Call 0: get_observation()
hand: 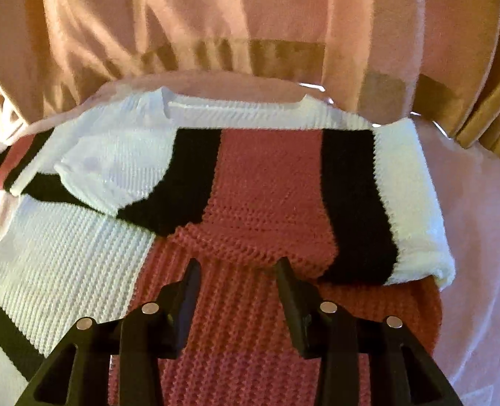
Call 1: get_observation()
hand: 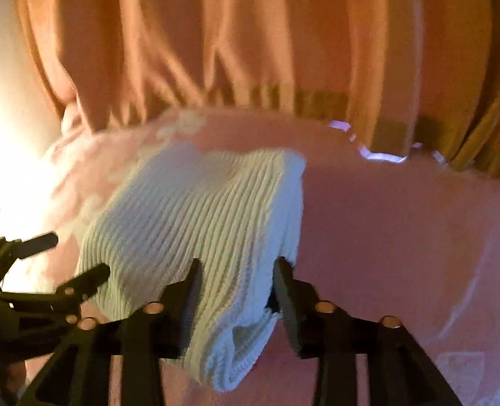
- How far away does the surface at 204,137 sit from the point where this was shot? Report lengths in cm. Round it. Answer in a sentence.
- That's 44 cm.
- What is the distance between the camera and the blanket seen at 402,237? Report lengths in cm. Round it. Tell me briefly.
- Roughly 27 cm.
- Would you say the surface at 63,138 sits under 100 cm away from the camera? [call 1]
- yes
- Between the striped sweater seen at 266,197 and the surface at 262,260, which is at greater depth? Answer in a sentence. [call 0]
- I'd go with the striped sweater seen at 266,197.
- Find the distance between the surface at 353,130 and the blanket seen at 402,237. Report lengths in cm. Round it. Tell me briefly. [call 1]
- approx 23 cm
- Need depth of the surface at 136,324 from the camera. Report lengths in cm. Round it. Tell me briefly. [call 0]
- Looks like 6 cm.
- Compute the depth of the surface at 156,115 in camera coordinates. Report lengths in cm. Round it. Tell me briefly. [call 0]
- Depth: 26 cm.
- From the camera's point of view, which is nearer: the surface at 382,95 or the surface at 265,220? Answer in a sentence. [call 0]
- The surface at 265,220 sits closer.
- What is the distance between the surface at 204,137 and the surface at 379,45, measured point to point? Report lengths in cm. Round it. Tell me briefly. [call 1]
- Best guess: 36 cm.
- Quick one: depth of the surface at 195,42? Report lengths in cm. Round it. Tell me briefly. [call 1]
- Looks like 34 cm.
